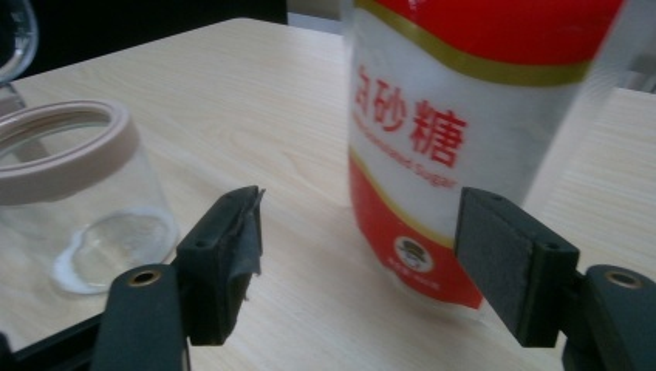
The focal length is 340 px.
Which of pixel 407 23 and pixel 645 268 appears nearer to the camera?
pixel 407 23

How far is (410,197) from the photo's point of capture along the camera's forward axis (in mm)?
151

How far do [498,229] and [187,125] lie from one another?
0.344 metres

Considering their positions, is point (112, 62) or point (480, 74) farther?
point (112, 62)

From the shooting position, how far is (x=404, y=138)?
5.56 inches

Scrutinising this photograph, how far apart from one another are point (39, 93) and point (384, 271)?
49.5 centimetres

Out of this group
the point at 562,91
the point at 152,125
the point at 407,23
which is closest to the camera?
the point at 562,91

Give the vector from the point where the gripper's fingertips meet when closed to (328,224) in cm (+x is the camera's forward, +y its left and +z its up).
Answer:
(12.4, 0.7, -1.8)

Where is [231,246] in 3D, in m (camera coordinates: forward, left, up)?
(0.076, 0.022, -0.014)

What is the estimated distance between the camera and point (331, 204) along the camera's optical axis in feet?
0.828

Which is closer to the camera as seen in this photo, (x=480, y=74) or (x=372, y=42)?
(x=480, y=74)

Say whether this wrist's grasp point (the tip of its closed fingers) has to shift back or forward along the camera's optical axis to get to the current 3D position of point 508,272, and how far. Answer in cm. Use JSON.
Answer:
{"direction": "back", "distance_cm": 3.3}

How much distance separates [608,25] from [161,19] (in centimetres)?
109.6

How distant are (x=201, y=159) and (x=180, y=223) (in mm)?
82

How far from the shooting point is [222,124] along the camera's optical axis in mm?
359

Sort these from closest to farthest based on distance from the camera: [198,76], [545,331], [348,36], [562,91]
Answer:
[545,331], [562,91], [348,36], [198,76]

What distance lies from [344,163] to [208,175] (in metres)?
0.119

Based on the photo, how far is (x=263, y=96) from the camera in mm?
405

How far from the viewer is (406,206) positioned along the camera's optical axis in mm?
156

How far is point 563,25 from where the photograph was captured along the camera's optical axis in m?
0.091

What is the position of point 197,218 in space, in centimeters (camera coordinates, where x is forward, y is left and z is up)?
(24.8, 9.6, -2.4)

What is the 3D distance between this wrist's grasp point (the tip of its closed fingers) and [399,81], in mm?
59

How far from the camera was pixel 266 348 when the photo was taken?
17.2cm

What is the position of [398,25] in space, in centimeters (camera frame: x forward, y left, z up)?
(12.7, -2.7, 6.2)

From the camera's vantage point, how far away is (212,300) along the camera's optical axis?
0.069 m

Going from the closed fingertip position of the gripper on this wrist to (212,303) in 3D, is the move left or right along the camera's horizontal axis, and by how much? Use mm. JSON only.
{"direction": "left", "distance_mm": 33}

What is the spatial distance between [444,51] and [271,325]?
0.156 metres
